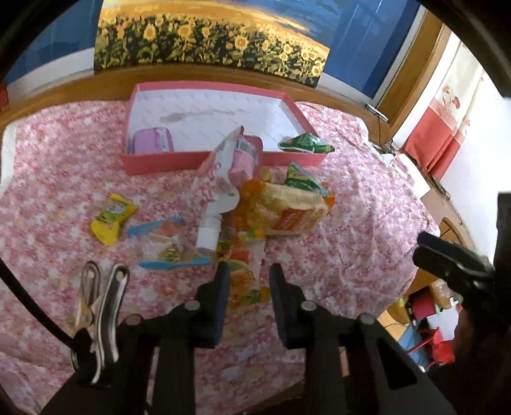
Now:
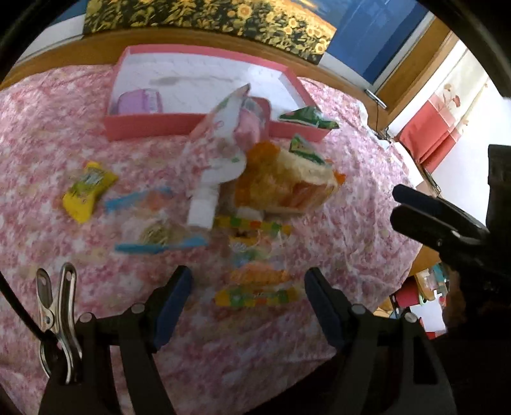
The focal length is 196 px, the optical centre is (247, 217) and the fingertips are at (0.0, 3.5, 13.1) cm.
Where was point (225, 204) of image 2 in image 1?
[227, 230]
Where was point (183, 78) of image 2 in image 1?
[188, 114]
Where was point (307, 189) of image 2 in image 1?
[295, 214]
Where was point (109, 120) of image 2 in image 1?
[127, 158]
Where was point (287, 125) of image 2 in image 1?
[285, 154]
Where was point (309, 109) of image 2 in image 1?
[305, 136]
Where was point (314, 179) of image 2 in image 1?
[301, 205]
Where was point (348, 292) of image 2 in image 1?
[342, 303]
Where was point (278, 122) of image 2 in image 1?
[277, 151]
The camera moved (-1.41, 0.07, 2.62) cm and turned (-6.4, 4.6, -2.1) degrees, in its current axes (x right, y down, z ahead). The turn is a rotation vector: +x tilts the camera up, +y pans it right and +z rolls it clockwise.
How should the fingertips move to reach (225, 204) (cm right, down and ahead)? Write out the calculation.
In image 1: (227, 230)
Lens distortion: small
With the camera's turn undone = (227, 230) rotated by (6.4, -4.6, 2.1) degrees = (211, 207)
Disparity in x = 211 - 225 = -14 px
Pixels from centre = 211 - 247 = -36 px
Depth = (focal length × move right - pixels from centre × move ahead) / disparity = (196 × (-1.41) - (-36) × 2.62) / (-14) = (-276.36 - (-94.32)) / (-14) = -182.04 / (-14) = 13.0 cm
Right of the camera = (x - centre x) × depth / focal length = (225 - 247) × 13.0 / 196 = -1.5 cm
Down from the camera = (y - centre y) × depth / focal length = (204 - 217) × 13.0 / 196 = -0.9 cm
Offset = (right, down, depth) - fingertips = (-1.5, -0.9, 13.0) - (0.0, 3.5, 13.1) = (-1.5, -4.4, -0.1) cm
Between the fingers? no
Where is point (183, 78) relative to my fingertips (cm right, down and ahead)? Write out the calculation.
In image 1: (188, 114)
Lens distortion: too large to triangulate
Depth by eye ≈ 20.6 cm
Right of the camera ≈ -8.7 cm
Down from the camera ≈ -18.9 cm
Offset = (right, down, depth) - fingertips = (-8.7, -18.9, 20.6) - (0.0, 3.5, 13.1) = (-8.7, -22.4, 7.5) cm
Between the fingers? no
